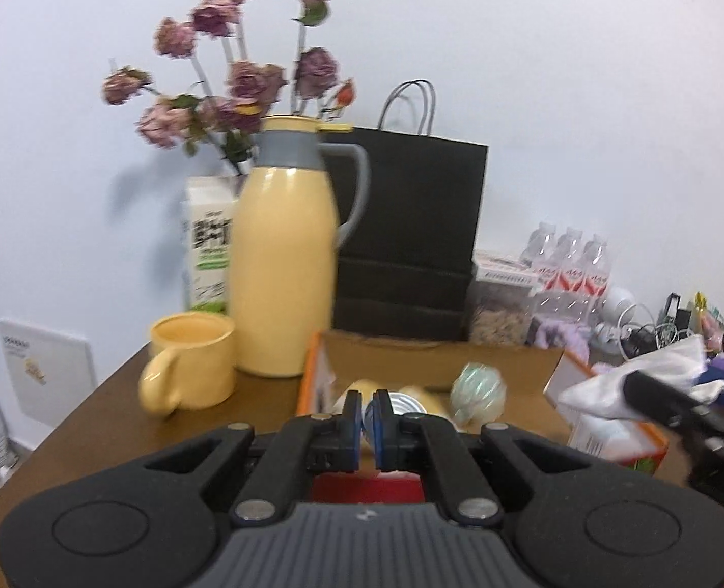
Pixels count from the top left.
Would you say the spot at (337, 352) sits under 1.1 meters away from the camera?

yes

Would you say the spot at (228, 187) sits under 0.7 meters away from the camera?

yes

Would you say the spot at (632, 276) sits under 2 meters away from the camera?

yes

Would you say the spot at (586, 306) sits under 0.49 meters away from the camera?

no

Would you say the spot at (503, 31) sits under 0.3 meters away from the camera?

no

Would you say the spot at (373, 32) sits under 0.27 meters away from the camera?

no

